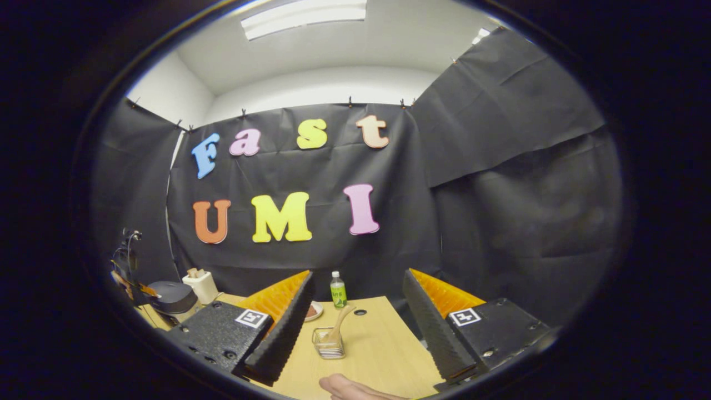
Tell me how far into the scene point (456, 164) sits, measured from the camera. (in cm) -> Maybe 76.8 centimeters.
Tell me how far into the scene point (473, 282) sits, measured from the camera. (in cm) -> Maybe 63.9 centimeters.
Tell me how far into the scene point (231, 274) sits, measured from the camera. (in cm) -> Maybe 77.9 centimeters.
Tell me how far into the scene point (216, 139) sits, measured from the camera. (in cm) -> Maybe 88.3 centimeters.
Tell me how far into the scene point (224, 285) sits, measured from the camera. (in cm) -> Maybe 75.0 centimeters.
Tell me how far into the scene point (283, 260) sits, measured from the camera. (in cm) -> Maybe 86.9 centimeters.
